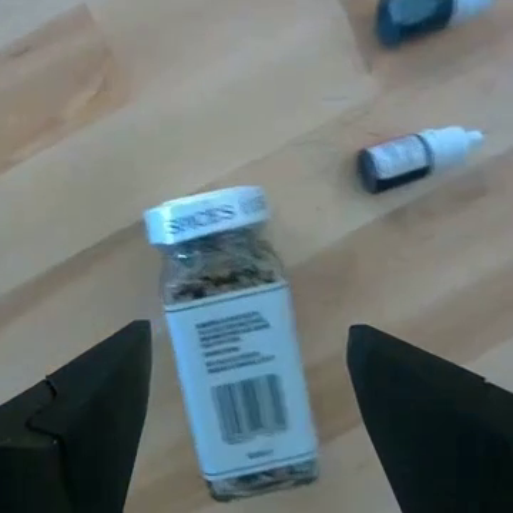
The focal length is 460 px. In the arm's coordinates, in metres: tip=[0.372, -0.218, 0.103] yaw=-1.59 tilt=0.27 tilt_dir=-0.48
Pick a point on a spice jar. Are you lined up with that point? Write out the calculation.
Spice jar: pixel (227, 355)
Going straight down, the gripper lands at: (224, 303)
Error right in the picture: about 0.001 m
Error up in the picture: about -0.018 m
Picture right, in the arm's axes = (cos(yaw), sin(yaw)) = (cos(-1.59), sin(-1.59)) = (-0.019, -1.000)
Picture up, in the arm's axes = (-sin(yaw), cos(yaw)) = (1.000, -0.019)
Move = error right * picture right + error up * picture up = 0.001 * (-0.019, -1.000) + (-0.018) * (1.000, -0.019) = (-0.018, -0.001) m
Target = tip + move = (0.372, -0.218) + (-0.018, -0.001) = (0.354, -0.219) m
Distance to move = sqrt((-0.018)^2 + (-0.001)^2) = 0.018 m
Lined up (within 0.02 m)? 0.018 < 0.02, so yes
